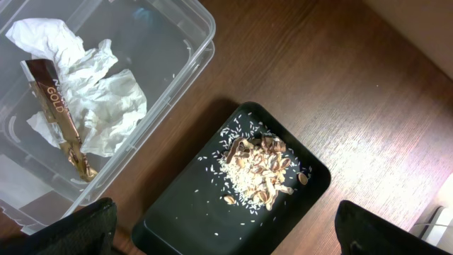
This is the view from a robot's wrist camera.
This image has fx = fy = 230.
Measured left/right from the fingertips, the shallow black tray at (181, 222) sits 7.0 cm to the left.
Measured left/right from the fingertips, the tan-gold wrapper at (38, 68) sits 22.7 cm to the left.
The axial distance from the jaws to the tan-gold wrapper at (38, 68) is 20.7 cm.
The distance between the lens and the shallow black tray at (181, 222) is 36.8 cm.
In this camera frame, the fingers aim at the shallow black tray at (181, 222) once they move down.
